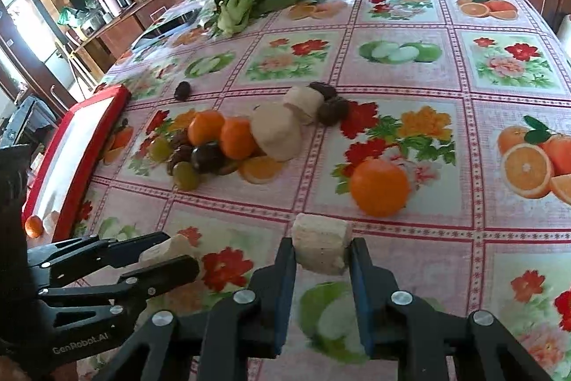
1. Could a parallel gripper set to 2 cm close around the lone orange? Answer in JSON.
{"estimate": false}
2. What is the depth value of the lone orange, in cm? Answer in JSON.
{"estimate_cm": 15.3}
